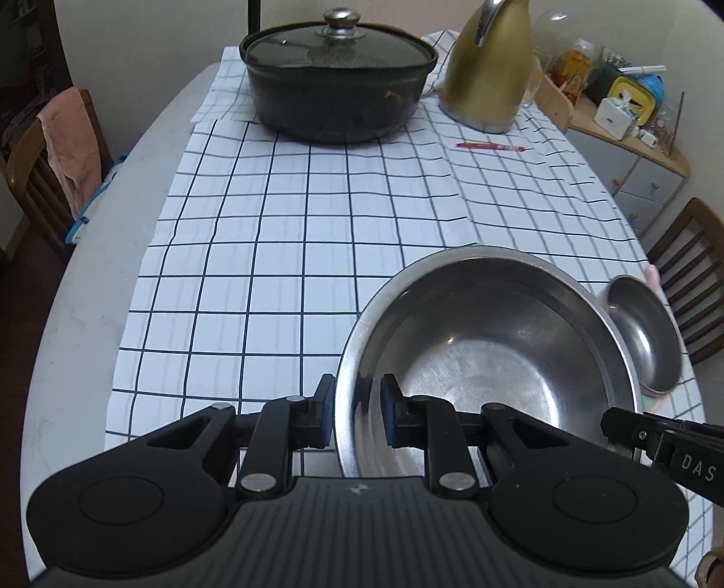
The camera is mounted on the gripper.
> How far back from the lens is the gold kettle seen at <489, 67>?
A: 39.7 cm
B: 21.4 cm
A
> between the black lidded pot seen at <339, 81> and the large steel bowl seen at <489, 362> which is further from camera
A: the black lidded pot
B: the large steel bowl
A
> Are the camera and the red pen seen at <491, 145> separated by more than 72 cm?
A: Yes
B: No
B
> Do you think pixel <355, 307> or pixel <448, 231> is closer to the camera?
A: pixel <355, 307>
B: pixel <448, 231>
A
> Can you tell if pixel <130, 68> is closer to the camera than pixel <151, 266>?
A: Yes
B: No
B
